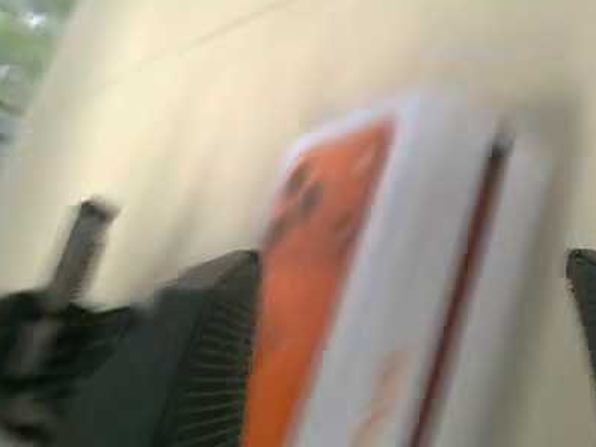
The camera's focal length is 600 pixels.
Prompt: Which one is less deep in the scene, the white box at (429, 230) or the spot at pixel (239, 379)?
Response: spot at pixel (239, 379)

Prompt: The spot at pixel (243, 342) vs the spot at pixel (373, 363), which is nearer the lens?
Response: spot at pixel (243, 342)

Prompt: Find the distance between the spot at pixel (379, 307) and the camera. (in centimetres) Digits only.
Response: 15.1

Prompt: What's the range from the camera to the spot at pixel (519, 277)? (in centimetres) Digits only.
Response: 16.2

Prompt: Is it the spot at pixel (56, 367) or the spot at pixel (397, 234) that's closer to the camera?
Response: spot at pixel (397, 234)

